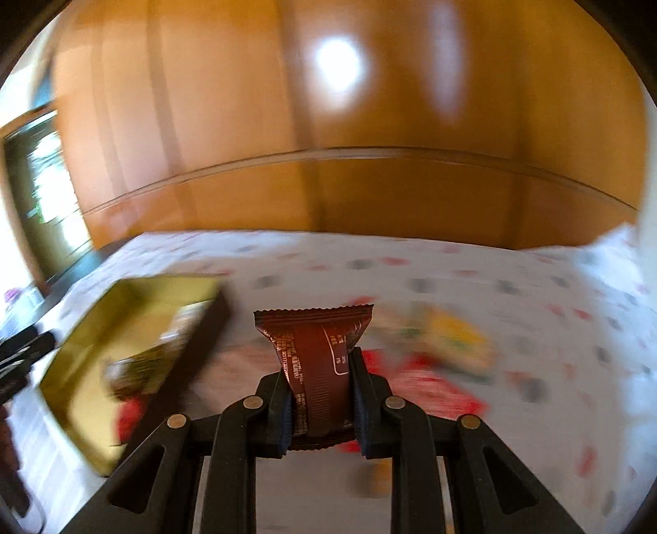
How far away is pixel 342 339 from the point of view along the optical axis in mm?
100

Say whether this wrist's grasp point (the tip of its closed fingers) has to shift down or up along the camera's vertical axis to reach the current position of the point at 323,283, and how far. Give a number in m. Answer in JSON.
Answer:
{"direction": "up", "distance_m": 0.041}

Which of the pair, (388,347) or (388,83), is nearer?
(388,347)

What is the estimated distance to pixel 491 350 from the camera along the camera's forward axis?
0.229m

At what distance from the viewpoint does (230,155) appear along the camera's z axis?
0.461 meters

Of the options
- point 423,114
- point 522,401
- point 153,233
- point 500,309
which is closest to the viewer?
point 522,401

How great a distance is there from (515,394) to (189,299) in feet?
1.432

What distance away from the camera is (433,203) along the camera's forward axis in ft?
1.294

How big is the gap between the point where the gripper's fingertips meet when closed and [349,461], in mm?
112

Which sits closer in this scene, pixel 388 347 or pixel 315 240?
pixel 388 347

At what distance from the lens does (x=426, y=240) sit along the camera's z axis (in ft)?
1.366

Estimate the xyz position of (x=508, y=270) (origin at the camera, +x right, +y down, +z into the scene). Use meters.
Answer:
(0.299, -0.025, 0.327)

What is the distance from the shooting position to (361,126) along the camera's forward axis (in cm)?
35.6

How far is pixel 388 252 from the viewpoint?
0.404 m

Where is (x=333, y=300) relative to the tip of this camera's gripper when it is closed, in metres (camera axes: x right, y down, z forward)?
(0.012, -0.018, 0.196)

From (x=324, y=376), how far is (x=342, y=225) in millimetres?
426

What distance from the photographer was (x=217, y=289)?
28.4 centimetres

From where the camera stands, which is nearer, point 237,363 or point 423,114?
point 237,363

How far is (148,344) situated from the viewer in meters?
0.292

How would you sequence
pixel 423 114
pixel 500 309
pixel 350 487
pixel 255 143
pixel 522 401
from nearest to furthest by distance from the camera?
pixel 350 487
pixel 522 401
pixel 500 309
pixel 423 114
pixel 255 143

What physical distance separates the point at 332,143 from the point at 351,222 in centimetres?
15.6

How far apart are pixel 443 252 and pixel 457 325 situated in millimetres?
191

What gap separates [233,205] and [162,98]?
0.366 metres

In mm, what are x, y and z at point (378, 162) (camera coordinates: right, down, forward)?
(95, -211, 387)

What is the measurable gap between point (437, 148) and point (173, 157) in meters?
0.603

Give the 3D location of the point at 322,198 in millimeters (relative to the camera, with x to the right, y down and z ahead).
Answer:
(0, -169, 464)

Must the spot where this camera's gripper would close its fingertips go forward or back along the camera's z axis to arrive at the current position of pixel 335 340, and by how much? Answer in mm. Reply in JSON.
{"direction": "back", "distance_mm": 30}
